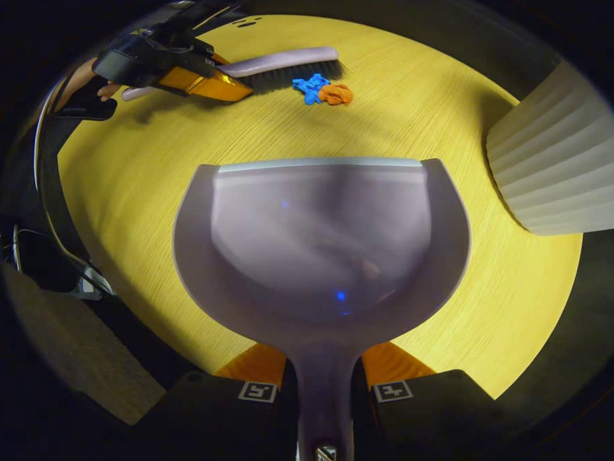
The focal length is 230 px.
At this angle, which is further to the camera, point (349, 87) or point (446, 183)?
point (349, 87)

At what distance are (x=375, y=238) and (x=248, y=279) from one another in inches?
4.37

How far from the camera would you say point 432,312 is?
0.358ft

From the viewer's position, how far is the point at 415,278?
15.3cm

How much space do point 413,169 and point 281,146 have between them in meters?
0.13

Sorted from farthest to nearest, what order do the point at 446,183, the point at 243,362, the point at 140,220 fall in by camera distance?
the point at 140,220
the point at 446,183
the point at 243,362

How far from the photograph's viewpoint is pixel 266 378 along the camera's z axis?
80 mm

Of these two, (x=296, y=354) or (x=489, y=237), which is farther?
(x=489, y=237)

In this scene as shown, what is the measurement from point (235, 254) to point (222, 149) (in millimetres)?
138

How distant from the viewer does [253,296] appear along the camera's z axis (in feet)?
0.54

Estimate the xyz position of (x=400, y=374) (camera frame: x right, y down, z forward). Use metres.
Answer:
(0.043, 0.078, 0.075)

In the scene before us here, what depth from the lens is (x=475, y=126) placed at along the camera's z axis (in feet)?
0.66

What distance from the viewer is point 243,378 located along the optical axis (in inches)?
3.06

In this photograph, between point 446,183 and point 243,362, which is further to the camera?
point 446,183

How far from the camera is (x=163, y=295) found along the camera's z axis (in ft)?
0.65

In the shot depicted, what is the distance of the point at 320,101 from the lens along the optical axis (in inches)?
8.63

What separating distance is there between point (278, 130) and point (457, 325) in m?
0.31

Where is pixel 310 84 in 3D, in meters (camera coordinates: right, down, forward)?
(0.000, -0.204, 0.214)

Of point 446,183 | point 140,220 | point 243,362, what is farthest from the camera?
point 140,220

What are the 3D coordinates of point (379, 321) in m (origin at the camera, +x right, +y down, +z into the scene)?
(0.049, 0.071, 0.132)

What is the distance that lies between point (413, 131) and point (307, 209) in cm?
16.4

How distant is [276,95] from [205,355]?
1.178ft

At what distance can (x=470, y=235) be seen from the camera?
12.1 cm
